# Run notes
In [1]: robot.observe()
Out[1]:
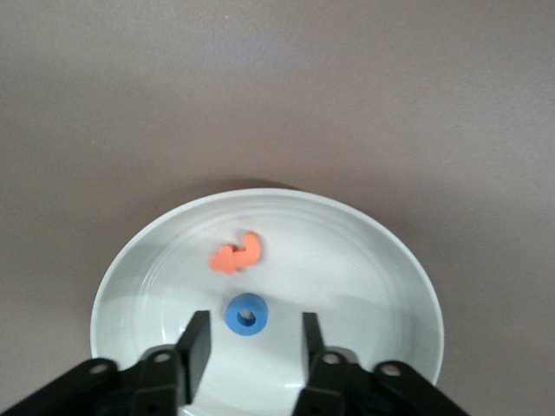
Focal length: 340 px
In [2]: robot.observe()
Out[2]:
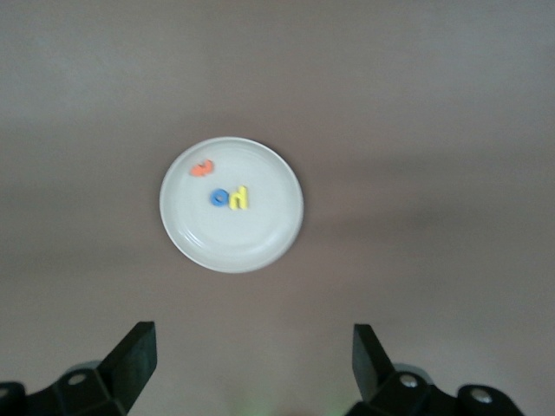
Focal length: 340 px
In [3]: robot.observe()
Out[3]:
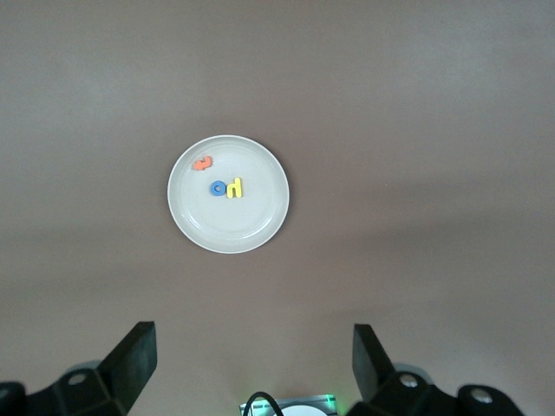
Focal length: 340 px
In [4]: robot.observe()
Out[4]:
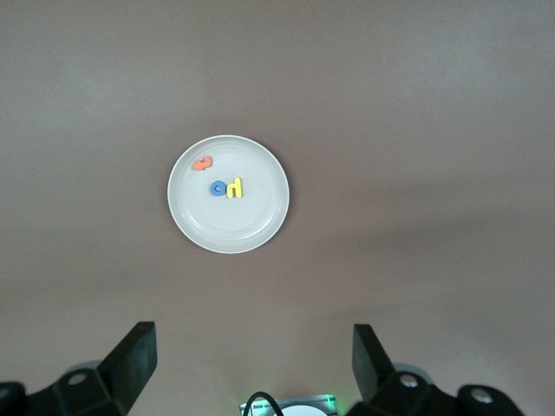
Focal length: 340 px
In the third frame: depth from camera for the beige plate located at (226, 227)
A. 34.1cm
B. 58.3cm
B.
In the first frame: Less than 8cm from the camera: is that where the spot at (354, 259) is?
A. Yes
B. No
B.
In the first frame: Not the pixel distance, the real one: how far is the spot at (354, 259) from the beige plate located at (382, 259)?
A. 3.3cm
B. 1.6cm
B.
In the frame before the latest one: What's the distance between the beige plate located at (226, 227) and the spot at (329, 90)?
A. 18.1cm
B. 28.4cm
B.
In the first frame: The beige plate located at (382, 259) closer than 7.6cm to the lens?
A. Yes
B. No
B.
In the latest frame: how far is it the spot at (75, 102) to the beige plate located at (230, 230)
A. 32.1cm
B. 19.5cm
A.
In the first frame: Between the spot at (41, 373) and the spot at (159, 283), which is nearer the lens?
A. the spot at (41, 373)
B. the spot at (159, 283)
B.
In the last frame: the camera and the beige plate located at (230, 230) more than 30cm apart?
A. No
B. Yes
B.
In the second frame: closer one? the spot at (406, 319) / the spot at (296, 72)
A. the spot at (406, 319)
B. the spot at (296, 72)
B.
